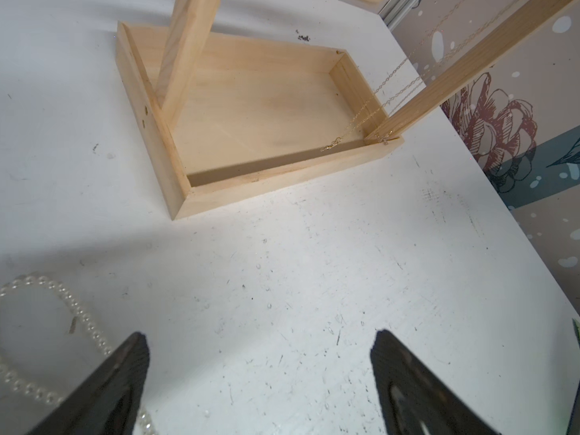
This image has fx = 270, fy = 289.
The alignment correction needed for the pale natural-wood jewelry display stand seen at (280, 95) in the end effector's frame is 3 centimeters to the right and 4 centimeters up.
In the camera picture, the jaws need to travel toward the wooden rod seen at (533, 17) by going up.
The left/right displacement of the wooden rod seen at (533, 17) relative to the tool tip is 22 centimeters to the right.
